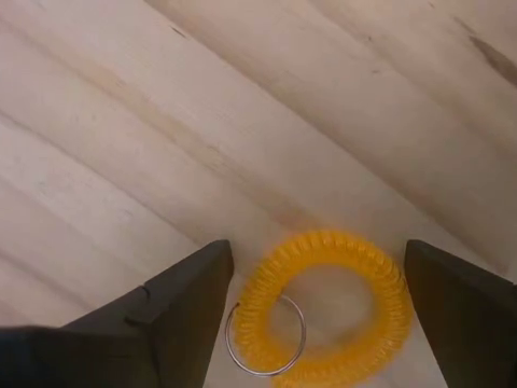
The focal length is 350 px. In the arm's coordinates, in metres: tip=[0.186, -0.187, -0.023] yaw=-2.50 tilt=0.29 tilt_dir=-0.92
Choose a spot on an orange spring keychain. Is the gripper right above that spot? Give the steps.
Orange spring keychain: pixel (343, 366)
Spot straight below the gripper: (319, 256)
Gap right in the picture ≈ 0.007 m
Gap up in the picture ≈ -0.031 m
Picture right, in the arm's axes = (cos(yaw), sin(yaw)) = (cos(-2.50), sin(-2.50)) = (-0.801, -0.598)
Picture up, in the arm's axes = (-sin(yaw), cos(yaw)) = (0.598, -0.801)
Move = gap right × picture right + gap up × picture up = 0.007 × (-0.801, -0.598) + (-0.031) × (0.598, -0.801) = (-0.024, 0.021) m
New position = tip + move = (0.186, -0.187) + (-0.024, 0.021) = (0.162, -0.166) m
Length of the move = √((-0.024)² + 0.021²) = 0.032 m
Lined up (within 0.02 m)? 0.032 ≥ 0.02, so no
